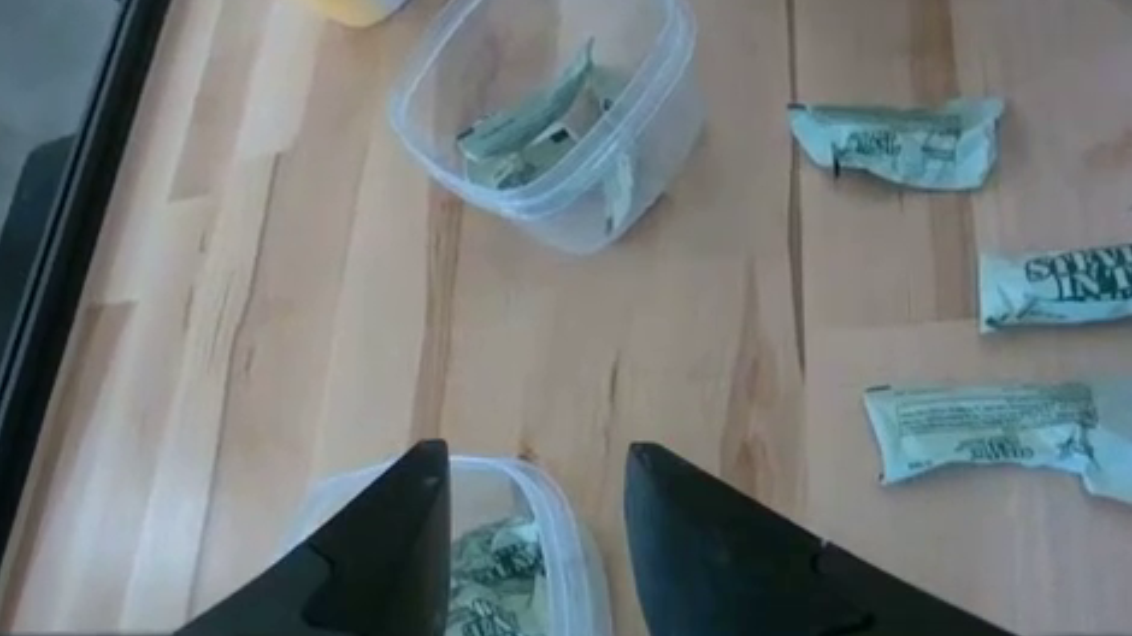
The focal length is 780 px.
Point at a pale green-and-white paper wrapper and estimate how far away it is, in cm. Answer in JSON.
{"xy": [1053, 287], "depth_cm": 18.3}
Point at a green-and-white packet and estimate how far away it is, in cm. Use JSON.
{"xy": [1080, 427], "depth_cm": 17.4}
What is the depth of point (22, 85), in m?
2.619
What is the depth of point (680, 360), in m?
0.236
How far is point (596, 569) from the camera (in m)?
0.224
